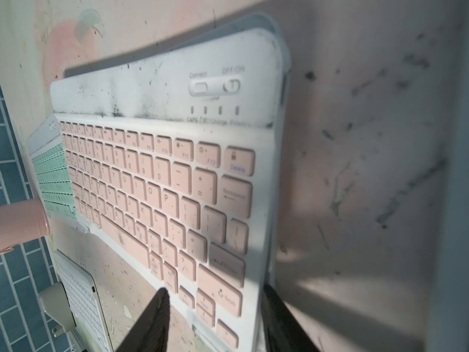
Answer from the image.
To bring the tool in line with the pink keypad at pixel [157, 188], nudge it left.
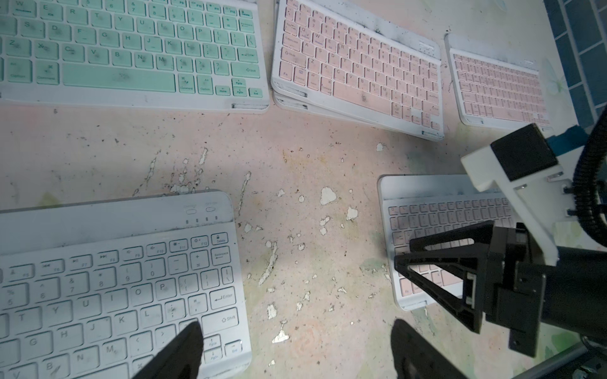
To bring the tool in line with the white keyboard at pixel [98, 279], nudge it left.
